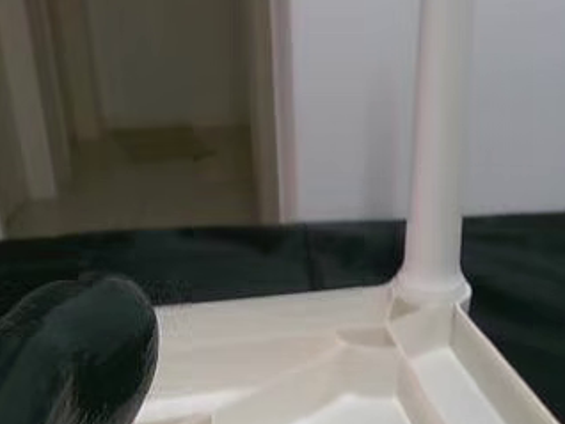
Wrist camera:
> What is the depth value of the spot at x=455, y=217? Roughly is fine. Tell me briefly.
I'd estimate 45 cm.
> How far is the spot at x=361, y=295 from me, looking through this camera? Roughly is fine. Tell me briefly.
45 cm from the camera.
> Is it the spot at x=36, y=378 or the spot at x=130, y=300 that's closer to the camera? Tell me briefly.
The spot at x=36, y=378 is in front.
> How far is the spot at x=459, y=201 from me, looking through this camera? Roughly is fine. Tell me briefly.
45 cm or so.
> Can you tell me which is farther away, the spot at x=473, y=293 or the spot at x=326, y=38? Tell me briefly.
Looks like the spot at x=326, y=38.
> Please give distance of the spot at x=36, y=378 from the spot at x=473, y=293. Roughly is fine. Tell me briefly.
It's about 47 cm.
